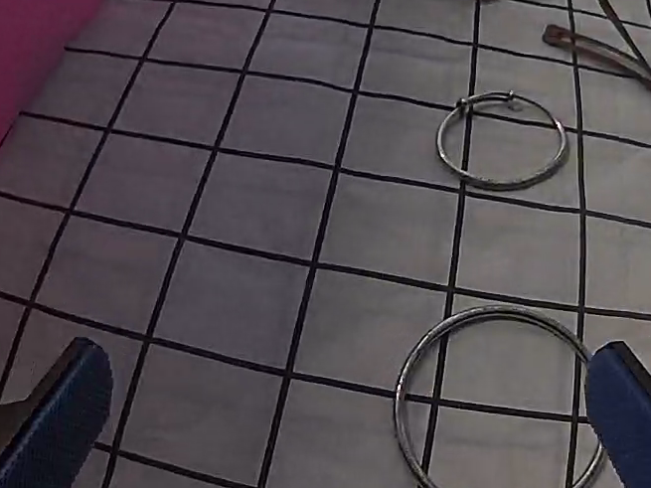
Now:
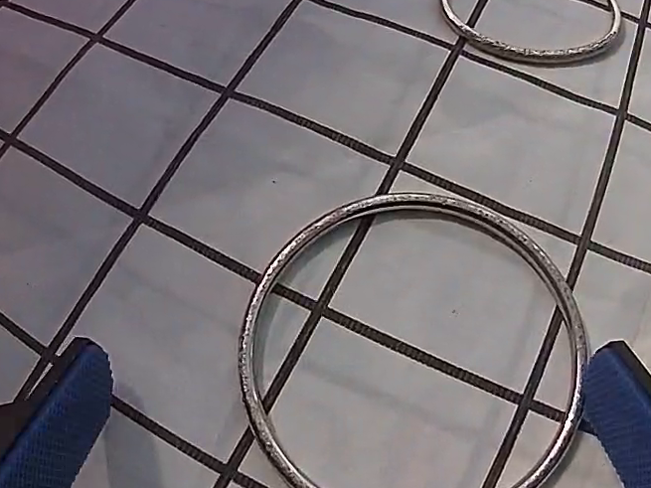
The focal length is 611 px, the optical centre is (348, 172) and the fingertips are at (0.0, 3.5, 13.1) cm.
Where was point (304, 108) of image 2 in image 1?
[373, 264]
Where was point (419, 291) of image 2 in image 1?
[490, 371]
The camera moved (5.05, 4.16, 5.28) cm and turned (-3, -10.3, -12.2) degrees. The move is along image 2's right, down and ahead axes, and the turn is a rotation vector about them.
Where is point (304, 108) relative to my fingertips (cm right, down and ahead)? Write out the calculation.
Match in image 1: (373, 264)
Lens distortion: small
Corrected for the turn = (373, 264) rotated by (3, 10.3, 12.2) degrees = (467, 248)
Disparity in x = 467 − 304 = 163 px
Pixels from centre = 467 − 348 = 119 px
Depth = (focal length × move right − pixels from centre × move ahead) ÷ disparity = (611 × 5.05 − 119 × 5.28) ÷ 163 = (3085.55 − 628.32) ÷ 163 = 2457.23 ÷ 163 = 15.1 cm
Right of the camera = (x − centre x) × depth ÷ focal length = (304 − 348) × 15.1 ÷ 611 = -1.1 cm
Down from the camera = (y − centre y) × depth ÷ focal length = (108 − 172) × 15.1 ÷ 611 = -1.6 cm
Offset = (right, down, depth) − fingertips = (-1.1, -1.6, 15.1) − (0.0, 3.5, 13.1) = (-1.1, -5.1, 2.0) cm
Between the fingers? no
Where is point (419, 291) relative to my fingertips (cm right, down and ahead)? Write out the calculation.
Match in image 1: (490, 371)
Lens distortion: large, but it has little effect on this depth
Corrected for the turn = (490, 371) rotated by (3, 10.3, 12.2) degrees = (563, 384)
Disparity in x = 563 − 419 = 144 px
Pixels from centre = 563 − 348 = 215 px
Depth = (focal length × move right − pixels from centre × move ahead) ÷ disparity = (611 × 5.05 − 215 × 5.28) ÷ 144 = (3085.55 − 1135.2) ÷ 144 = 1950.35 ÷ 144 = 13.5 cm
Right of the camera = (x − centre x) × depth ÷ focal length = (419 − 348) × 13.5 ÷ 611 = 1.6 cm
Down from the camera = (y − centre y) × depth ÷ focal length = (291 − 172) × 13.5 ÷ 611 = 2.6 cm
Offset = (right, down, depth) − fingertips = (1.6, 2.6, 13.5) − (0.0, 3.5, 13.1) = (1.6, -0.9, 0.4) cm
Between the fingers? maybe
